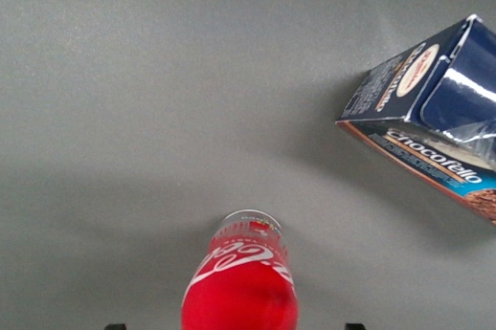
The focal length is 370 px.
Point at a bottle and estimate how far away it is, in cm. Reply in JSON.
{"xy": [238, 311], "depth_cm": 13.4}
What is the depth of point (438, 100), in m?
0.14
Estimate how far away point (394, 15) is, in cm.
24.6
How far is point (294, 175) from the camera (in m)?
0.27
